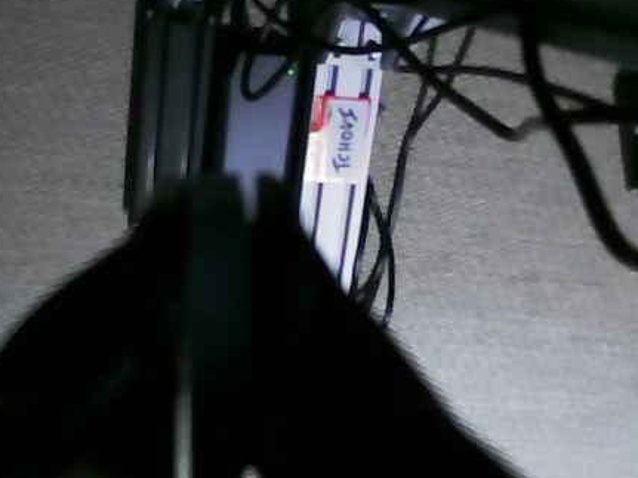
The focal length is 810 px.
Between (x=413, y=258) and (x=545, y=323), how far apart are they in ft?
0.601

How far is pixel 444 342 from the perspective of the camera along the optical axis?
36.49 inches

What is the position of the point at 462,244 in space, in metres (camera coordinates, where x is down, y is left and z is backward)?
(0.009, -0.150, -0.892)

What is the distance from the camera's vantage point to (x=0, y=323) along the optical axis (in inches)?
30.81

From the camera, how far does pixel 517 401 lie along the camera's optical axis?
97.6 cm

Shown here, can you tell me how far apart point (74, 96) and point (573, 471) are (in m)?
0.747

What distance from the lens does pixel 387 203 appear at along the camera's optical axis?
85.6 cm

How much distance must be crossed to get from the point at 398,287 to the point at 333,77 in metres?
0.269

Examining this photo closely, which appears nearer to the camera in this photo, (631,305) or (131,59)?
(131,59)

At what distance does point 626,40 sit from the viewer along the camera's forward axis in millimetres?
304

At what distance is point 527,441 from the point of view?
998 mm

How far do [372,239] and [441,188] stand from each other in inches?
3.47

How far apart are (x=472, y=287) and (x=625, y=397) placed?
0.258 meters

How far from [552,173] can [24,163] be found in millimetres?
540

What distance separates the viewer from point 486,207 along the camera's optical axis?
2.900ft

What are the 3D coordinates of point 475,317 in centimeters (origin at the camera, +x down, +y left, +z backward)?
(9.0, -17.2, -92.5)

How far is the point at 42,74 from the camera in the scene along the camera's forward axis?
71.5cm

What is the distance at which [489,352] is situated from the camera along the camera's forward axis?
94.4cm

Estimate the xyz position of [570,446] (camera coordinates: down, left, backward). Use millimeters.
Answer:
(257, -305, -1015)
